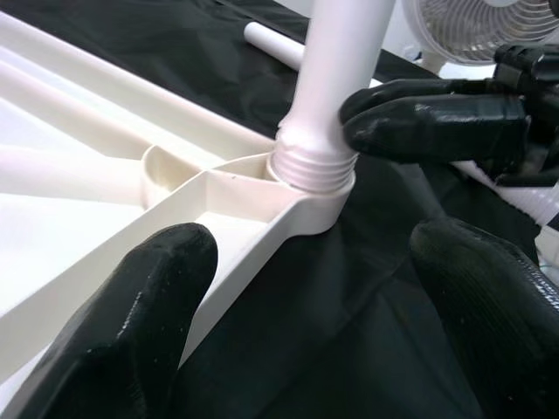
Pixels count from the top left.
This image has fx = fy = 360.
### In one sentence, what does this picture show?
A close-up from a gripper's camera shows dark fingers around a white plastic frame with a white tube standing in its corner, on black fabric.

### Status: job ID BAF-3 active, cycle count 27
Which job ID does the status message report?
Job ID BAF-3

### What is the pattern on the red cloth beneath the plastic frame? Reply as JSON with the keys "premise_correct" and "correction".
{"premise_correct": false, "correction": "The cloth beneath the frame is plain black, not red, and has no visible pattern."}

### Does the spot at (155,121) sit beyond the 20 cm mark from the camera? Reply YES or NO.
YES

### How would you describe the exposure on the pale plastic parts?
They are brightly lit, with some areas close to washed out.

